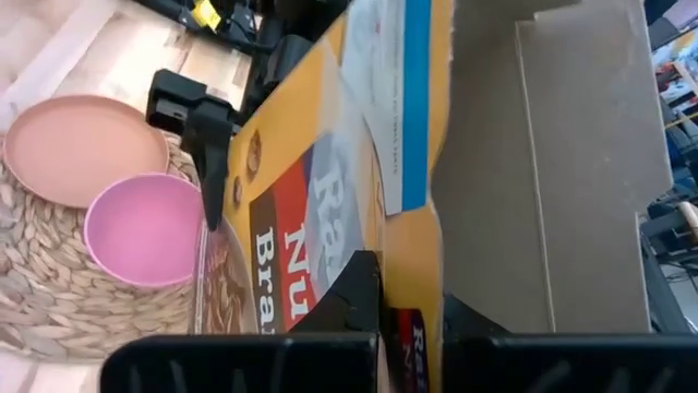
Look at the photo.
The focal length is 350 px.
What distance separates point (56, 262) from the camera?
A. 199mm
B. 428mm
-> B
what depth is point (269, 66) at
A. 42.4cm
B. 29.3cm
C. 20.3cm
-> B
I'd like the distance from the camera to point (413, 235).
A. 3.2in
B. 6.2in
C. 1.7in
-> A
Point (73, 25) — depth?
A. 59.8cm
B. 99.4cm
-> A
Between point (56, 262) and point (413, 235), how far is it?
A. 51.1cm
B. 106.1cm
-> A
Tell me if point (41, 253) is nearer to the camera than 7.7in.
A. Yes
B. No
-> B
